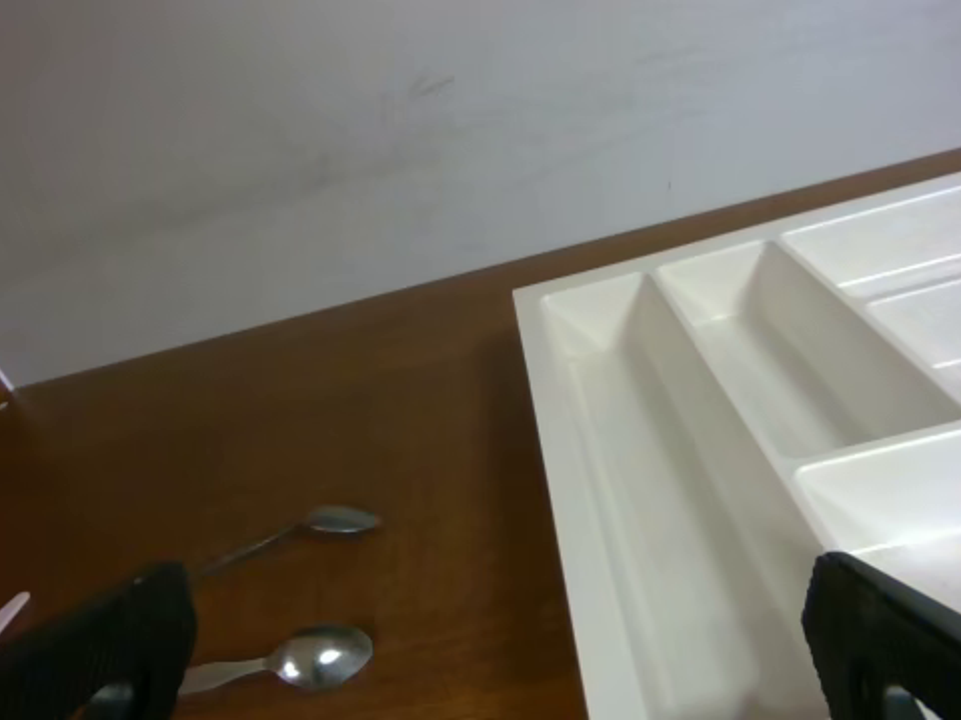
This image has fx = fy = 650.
Question: Give me the in-plane correction for aiming the gripper at the spoon at 323,657.
Answer: To face the spoon at 323,657 head-on, the hand should translate 8 centimeters left and 17 centimeters down.

Question: Give me the fingertip distance to the white container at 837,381.
Answer: From the end effector fingertips to the white container it is 32 centimeters.

Question: After going 7 centimeters forward, am I still short of the spoon at 323,657? Answer yes or no.
Answer: Yes.

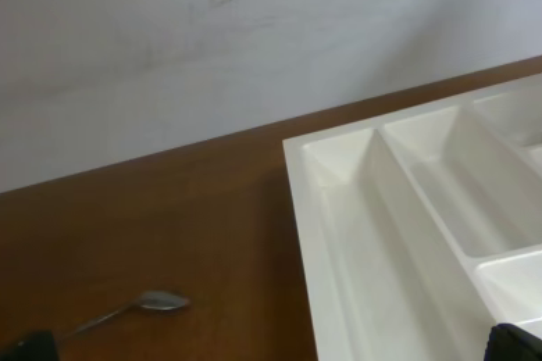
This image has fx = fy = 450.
Question: Give me the fingertip distance to the white container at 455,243.
Answer: From the end effector fingertips to the white container it is 21 centimeters.

